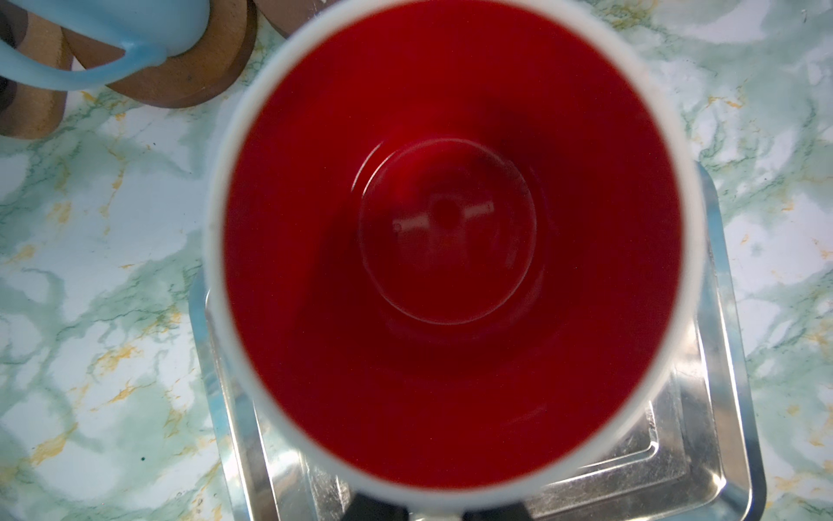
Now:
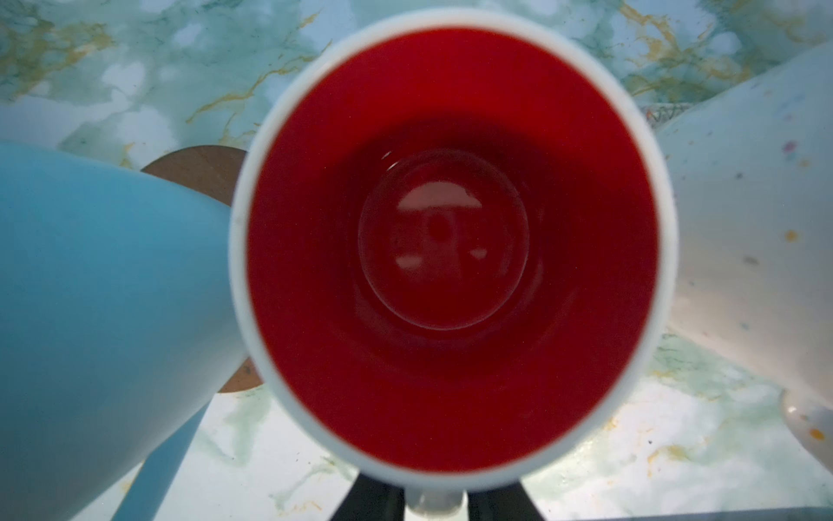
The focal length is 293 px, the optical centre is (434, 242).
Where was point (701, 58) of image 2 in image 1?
out of view
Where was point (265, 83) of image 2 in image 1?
out of view
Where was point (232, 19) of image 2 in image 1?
out of view
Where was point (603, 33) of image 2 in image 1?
out of view
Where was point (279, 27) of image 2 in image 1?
out of view
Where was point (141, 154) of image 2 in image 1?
out of view
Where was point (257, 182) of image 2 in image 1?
moved
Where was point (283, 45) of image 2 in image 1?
out of view
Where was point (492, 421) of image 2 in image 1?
on the gripper
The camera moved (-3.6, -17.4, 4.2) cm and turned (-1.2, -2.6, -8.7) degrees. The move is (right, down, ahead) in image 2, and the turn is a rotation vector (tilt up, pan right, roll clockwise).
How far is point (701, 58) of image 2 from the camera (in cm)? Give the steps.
Match in image 1: out of view, so can't triangulate
Estimated depth ≈ 14.3 cm
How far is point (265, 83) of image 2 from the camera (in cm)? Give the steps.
Match in image 1: out of view, so can't triangulate
Estimated depth ≈ 14.4 cm
